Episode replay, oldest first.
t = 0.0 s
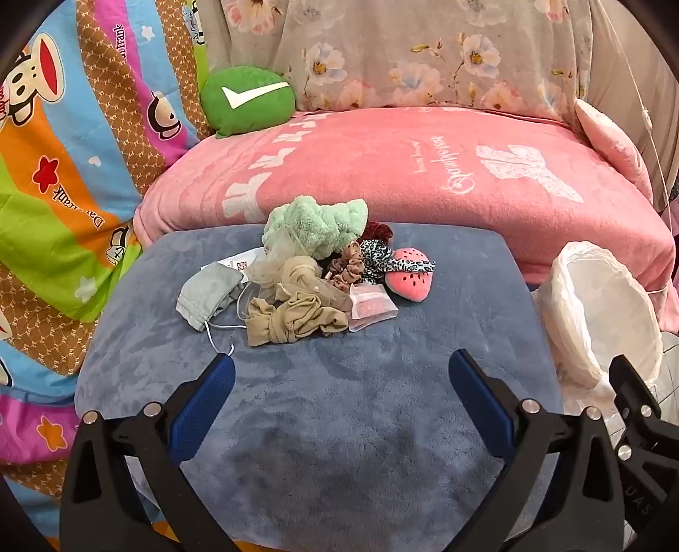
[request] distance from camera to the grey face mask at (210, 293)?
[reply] 12.2 in
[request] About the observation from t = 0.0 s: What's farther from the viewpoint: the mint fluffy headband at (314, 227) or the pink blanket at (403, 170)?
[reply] The pink blanket
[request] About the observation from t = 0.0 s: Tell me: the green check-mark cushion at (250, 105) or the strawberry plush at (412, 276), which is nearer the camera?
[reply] The strawberry plush
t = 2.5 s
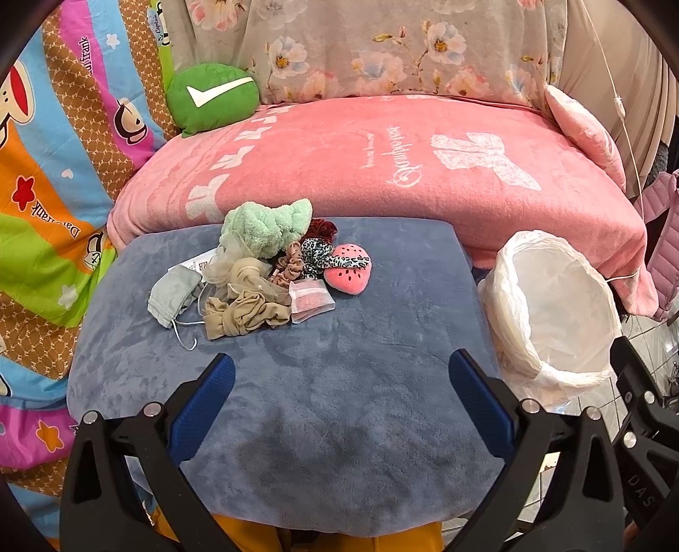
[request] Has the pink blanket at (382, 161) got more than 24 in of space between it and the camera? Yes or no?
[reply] No
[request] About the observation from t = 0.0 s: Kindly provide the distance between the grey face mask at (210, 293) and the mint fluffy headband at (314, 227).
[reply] 6.3 in
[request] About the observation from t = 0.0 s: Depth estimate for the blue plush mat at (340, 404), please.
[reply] 8.9 in
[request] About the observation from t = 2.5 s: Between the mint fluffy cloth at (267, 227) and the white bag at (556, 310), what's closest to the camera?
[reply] The mint fluffy cloth
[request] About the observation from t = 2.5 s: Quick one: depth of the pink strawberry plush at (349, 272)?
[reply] 12.5 in
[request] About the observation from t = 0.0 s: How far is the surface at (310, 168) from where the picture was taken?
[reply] 18.3 in
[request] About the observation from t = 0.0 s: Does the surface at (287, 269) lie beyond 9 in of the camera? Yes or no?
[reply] Yes
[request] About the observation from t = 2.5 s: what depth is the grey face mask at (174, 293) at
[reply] 12.8 in
